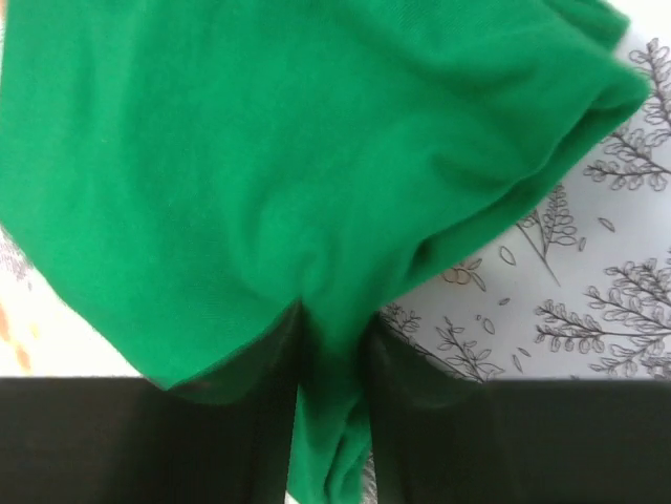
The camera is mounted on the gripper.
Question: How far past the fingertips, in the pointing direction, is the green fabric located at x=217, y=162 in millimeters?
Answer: 37

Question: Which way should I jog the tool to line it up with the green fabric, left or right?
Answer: left

